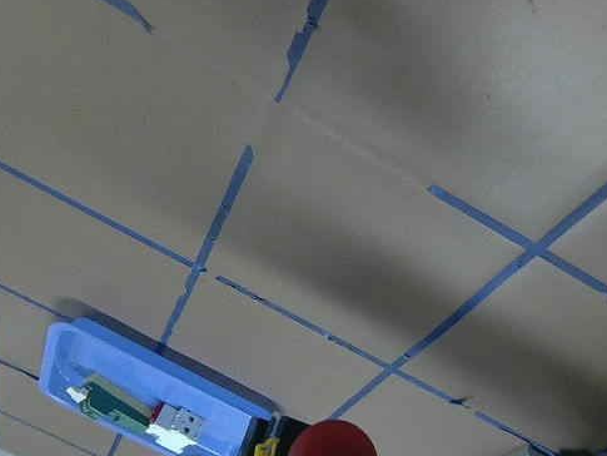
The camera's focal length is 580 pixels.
Q: Determine the distance from the surface at (250, 302) to the surface at (134, 218).
(A) 263 millimeters
(B) 148 millimeters
A: B
Q: What's the distance to the surface at (134, 218) from the camera position?
(A) 593 millimeters
(B) 393 millimeters
A: A
Q: How distant is the surface at (30, 434) from the surface at (553, 409)?
(A) 705 millimeters
(B) 1007 millimeters
A: B
Q: How much distance separates the camera from the surface at (553, 409)?
(A) 597 millimeters
(B) 1768 millimeters
(C) 858 millimeters
(D) 1231 millimeters
A: A
